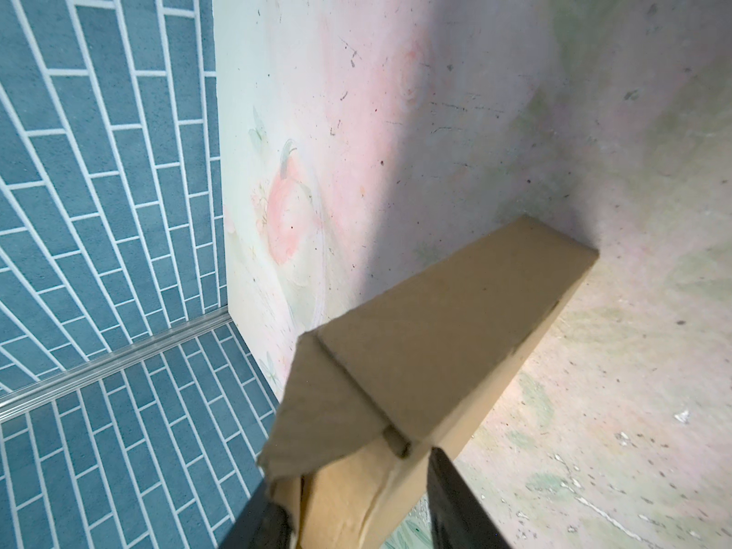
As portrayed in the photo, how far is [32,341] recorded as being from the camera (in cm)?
53.5

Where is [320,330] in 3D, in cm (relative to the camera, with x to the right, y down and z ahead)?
(-1.3, 1.5, 8.7)

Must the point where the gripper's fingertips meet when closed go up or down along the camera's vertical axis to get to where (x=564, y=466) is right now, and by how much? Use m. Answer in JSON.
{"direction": "down", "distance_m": 0.062}

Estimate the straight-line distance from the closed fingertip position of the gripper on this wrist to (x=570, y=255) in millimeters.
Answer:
128

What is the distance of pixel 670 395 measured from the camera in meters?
0.147

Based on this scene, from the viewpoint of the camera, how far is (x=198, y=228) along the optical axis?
1.977 feet

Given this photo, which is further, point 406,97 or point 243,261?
point 243,261

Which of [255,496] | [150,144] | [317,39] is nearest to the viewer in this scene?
[255,496]

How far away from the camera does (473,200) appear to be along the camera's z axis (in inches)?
7.59

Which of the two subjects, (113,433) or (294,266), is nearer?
(294,266)

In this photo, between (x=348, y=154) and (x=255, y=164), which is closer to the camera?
(x=348, y=154)

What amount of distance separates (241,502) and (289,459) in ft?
2.346

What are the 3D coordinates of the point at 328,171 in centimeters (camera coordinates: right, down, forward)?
(-3.6, -9.0, 29.4)

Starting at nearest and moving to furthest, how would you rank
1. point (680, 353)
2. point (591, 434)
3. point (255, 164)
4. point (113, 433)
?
point (680, 353)
point (591, 434)
point (255, 164)
point (113, 433)

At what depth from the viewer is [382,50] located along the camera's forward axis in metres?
0.211

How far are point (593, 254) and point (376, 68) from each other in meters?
0.173

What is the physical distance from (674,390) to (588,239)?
0.075m

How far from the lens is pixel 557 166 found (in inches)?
6.11

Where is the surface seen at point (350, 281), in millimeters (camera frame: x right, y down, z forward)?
(-16, 8, 322)

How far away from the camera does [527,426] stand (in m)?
0.211

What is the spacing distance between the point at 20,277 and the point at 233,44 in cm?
45.8

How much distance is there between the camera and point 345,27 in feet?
0.748

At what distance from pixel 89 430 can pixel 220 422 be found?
0.817ft

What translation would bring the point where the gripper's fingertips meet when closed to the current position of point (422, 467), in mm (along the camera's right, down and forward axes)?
(19, -3, -6)

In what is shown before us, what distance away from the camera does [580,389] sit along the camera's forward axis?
177 millimetres

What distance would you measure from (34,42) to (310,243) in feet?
1.100

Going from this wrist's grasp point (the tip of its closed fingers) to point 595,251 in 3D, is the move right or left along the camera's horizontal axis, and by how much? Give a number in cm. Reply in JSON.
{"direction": "right", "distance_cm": 11.4}
